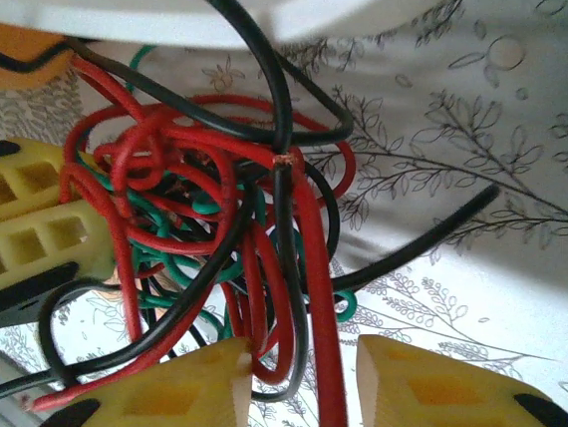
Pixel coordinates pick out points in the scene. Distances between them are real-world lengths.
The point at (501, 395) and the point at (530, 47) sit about 8.6 cm from each other.
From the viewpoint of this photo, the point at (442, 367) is 7.2 cm away.
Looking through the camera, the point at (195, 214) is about 12.3 cm away.
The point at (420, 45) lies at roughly 11.0 cm from the camera.
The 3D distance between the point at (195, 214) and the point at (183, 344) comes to 9.4 cm.
